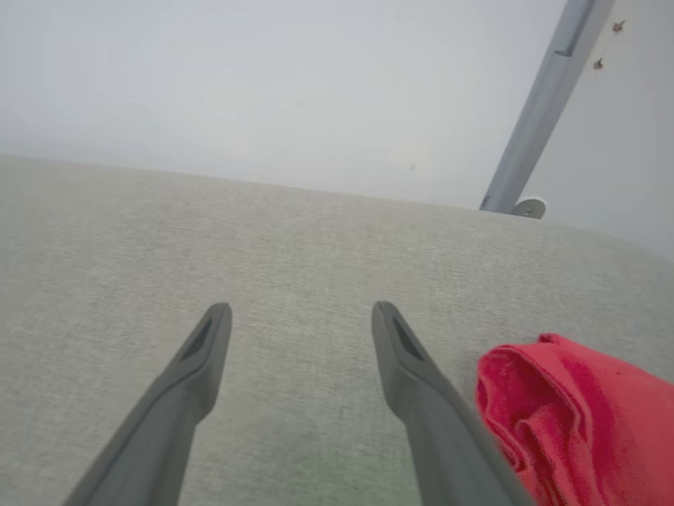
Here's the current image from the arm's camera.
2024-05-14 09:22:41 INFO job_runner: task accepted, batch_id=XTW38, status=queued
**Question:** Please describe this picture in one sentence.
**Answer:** A gripper's two grey fingers reach over a plain greyish surface with a bunched red cloth at the lower right, and a pale wall and a grey post stand behind.

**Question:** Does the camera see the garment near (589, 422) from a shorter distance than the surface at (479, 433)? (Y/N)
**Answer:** N.

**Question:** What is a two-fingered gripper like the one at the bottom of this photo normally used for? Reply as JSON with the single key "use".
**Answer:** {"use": "grasping and holding objects"}

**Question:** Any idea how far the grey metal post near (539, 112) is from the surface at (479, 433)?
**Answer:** Taking depth into account, the grey metal post near (539, 112) and the surface at (479, 433) are 19.2 inches apart.

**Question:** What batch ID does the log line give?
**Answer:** The batch ID in the log line is XTW38.

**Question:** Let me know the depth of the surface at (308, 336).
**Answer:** The depth of the surface at (308, 336) is 8.1 inches.

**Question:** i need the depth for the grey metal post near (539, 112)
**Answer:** In camera coordinates, the grey metal post near (539, 112) has a depth of 17.9 inches.

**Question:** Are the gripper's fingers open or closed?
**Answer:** Open, with nothing between them

